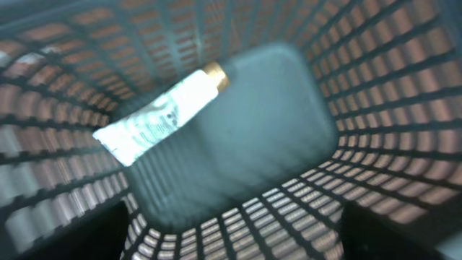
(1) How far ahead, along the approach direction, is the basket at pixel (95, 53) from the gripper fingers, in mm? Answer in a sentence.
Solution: The remaining forward travel before the fingers are even with the basket at pixel (95, 53) is 172mm.
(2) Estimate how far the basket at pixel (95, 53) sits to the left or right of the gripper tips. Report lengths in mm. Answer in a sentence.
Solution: The left/right gap between the gripper fingers and the basket at pixel (95, 53) measures 136mm to the left.
